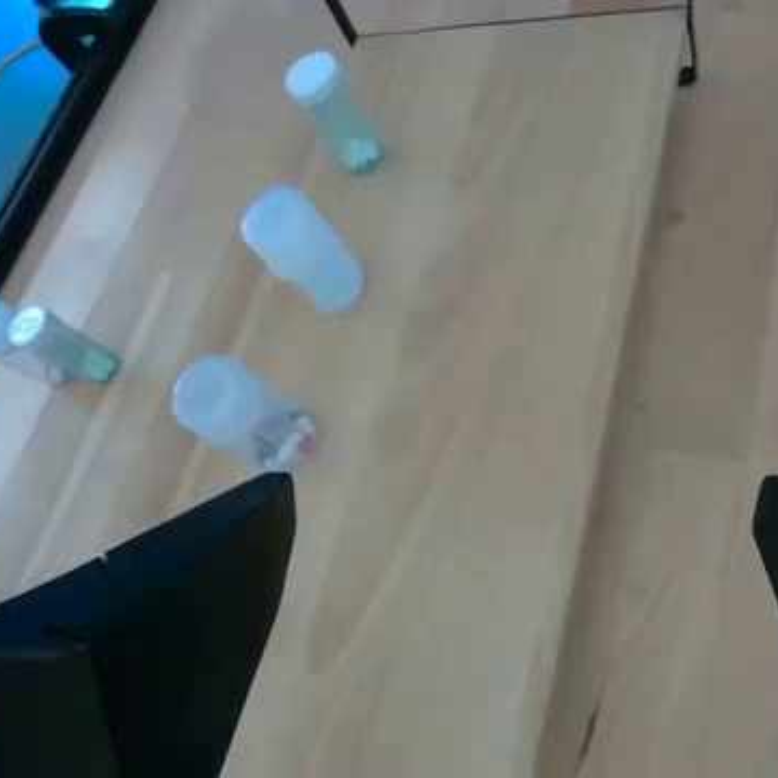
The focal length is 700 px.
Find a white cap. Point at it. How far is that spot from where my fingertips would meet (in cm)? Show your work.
Where the fingertips would meet: pixel (524, 519), depth: about 11.0 cm
White cap: pixel (316, 72), depth: about 33.1 cm
Ahead = object depth - fingertip depth = 33.1 - 11.0 = 22.1 cm
Right of the fingertips: about -7.8 cm
Down from the fingertips: about -17.3 cm
Straight-line distance = sqrt(ahead^2 + right^2 + down^2) = sqrt(22.1^2 + (-7.8)^2 + (-17.3)^2) = 29.1 cm
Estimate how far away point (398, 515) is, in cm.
29.8
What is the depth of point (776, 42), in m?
0.390
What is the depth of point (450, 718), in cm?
25.9
